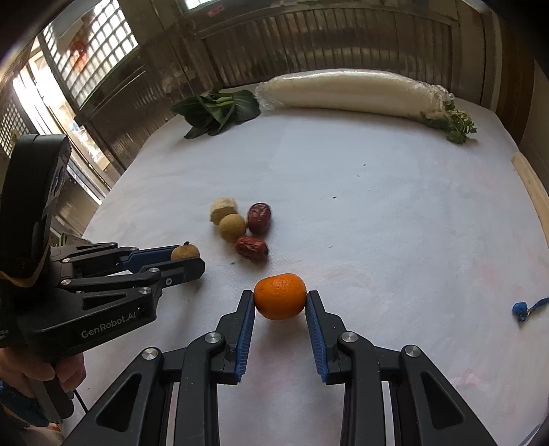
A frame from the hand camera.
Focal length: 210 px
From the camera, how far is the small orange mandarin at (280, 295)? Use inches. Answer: 4.3 inches
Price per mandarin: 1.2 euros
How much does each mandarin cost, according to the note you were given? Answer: Each mandarin costs 1.2 euros.
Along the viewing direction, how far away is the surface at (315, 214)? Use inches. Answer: 7.0 inches
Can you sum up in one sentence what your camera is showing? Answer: A pale tabletop holds a long white root vegetable, green leaves and several small round items, with an orange fruit between two dark gripper fingers and another black gripper on the left.
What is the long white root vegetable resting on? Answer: The pale tabletop
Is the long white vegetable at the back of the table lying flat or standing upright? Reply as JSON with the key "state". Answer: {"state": "lying flat"}
